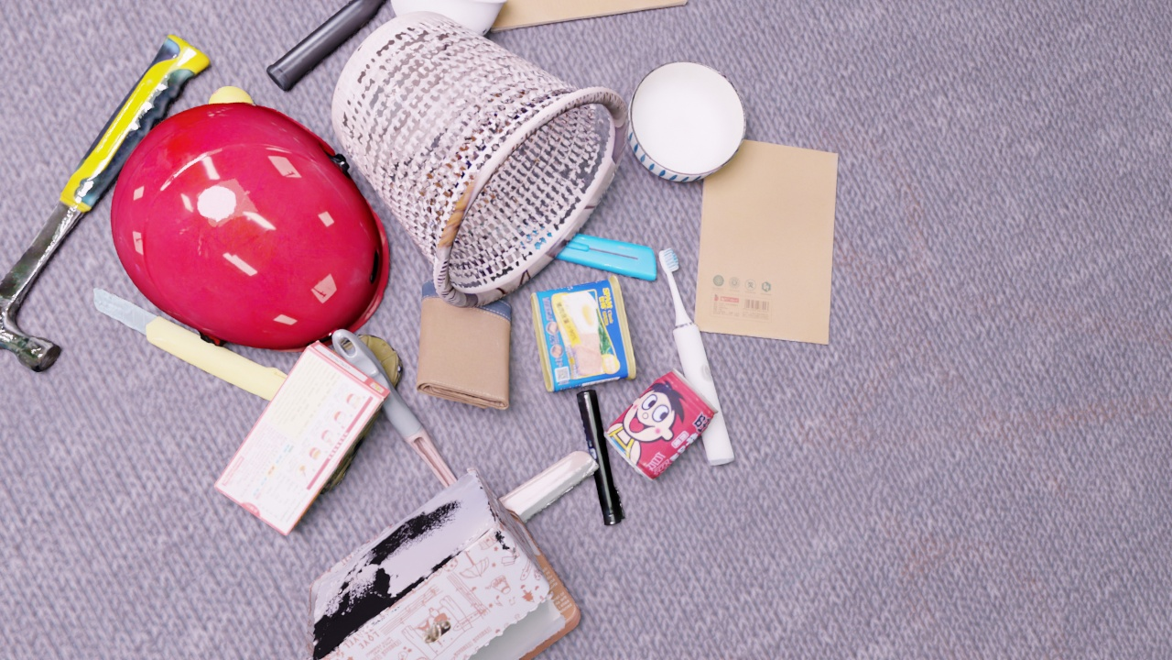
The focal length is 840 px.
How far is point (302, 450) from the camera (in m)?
0.708
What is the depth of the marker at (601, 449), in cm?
81.8
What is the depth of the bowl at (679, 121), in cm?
84.4
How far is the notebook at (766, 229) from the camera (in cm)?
87.8
